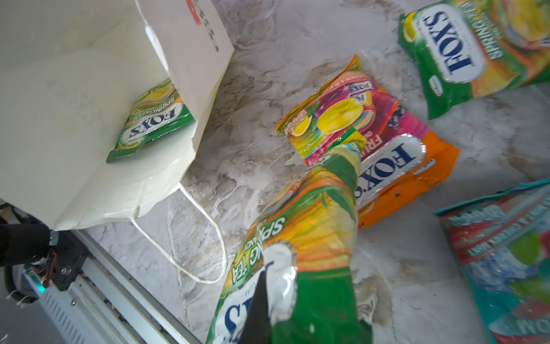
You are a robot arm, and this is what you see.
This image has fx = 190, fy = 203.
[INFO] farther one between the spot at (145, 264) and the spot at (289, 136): the spot at (145, 264)
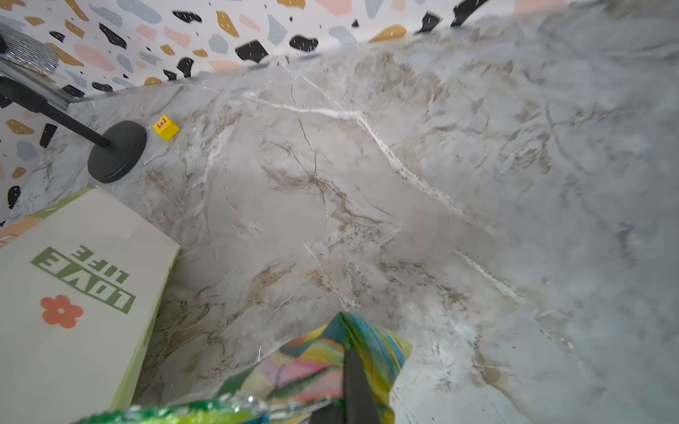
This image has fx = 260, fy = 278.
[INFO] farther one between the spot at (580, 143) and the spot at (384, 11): the spot at (384, 11)
